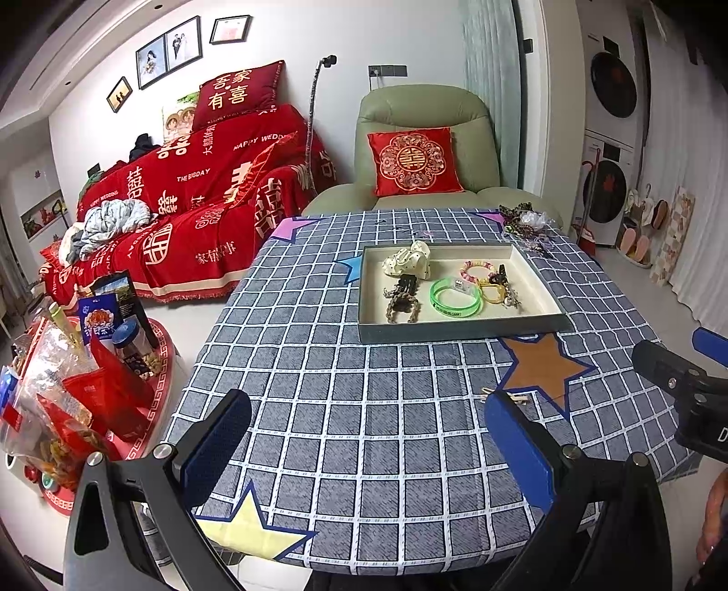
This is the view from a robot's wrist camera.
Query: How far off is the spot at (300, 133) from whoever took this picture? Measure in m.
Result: 1.31
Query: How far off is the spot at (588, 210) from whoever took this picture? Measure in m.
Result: 1.27
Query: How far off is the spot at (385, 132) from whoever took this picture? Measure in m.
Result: 1.24
